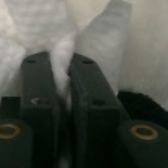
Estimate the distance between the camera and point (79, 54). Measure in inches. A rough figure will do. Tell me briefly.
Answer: Around 4 in.
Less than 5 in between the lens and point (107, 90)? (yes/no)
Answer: yes
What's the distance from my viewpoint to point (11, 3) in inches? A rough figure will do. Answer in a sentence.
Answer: I'd estimate 4 in.
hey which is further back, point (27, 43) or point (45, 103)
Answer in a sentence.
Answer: Point (27, 43) is further.
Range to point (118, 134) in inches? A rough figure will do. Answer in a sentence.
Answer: I'd estimate 3 in.
